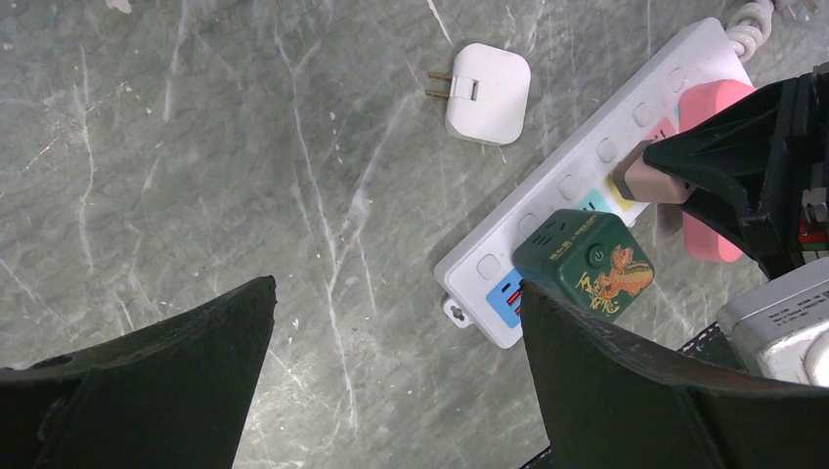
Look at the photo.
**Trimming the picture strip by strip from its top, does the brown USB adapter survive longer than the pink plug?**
Yes.

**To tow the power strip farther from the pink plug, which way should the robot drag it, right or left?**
Left.

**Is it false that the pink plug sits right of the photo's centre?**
No.

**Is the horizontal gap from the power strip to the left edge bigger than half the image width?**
Yes.

